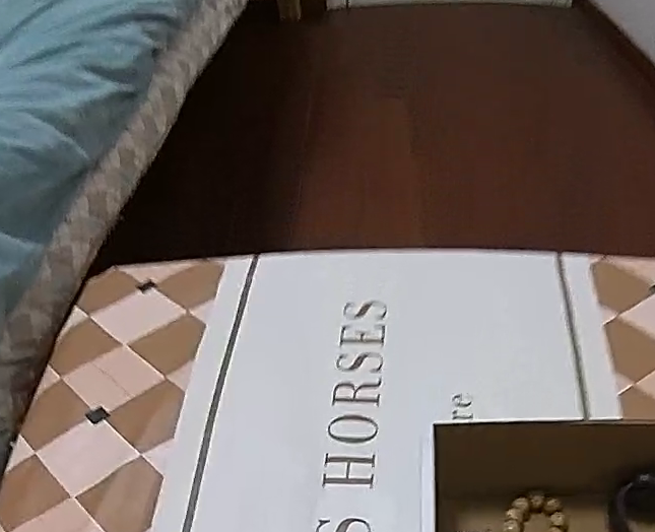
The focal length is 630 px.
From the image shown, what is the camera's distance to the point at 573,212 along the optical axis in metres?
1.200

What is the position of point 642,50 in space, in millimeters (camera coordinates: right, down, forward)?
(916, -727, 1680)

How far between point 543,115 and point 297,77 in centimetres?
71.0

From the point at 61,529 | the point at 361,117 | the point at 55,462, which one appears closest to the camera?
the point at 61,529

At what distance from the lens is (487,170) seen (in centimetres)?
133.4

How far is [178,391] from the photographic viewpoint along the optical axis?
0.387 meters

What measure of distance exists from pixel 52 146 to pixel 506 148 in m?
1.096

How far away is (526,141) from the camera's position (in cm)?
141.4

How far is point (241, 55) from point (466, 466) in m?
1.934

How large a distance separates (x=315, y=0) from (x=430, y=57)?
686 millimetres

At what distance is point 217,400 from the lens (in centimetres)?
37.7

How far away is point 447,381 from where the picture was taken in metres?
0.366

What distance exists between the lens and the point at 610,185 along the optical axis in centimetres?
126.6

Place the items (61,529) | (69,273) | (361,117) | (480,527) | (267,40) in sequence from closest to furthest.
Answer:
(480,527) → (61,529) → (69,273) → (361,117) → (267,40)

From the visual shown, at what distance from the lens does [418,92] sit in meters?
1.644

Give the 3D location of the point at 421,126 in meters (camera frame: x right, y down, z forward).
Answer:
(0.220, -0.349, 1.500)

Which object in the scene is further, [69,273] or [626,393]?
[69,273]

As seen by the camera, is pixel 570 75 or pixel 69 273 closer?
pixel 69 273

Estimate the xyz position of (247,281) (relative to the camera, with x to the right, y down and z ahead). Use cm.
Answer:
(-5.8, 1.0, 45.7)

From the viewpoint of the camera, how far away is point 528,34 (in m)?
1.969

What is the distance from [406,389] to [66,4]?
2.394 feet

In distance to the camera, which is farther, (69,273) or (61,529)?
(69,273)
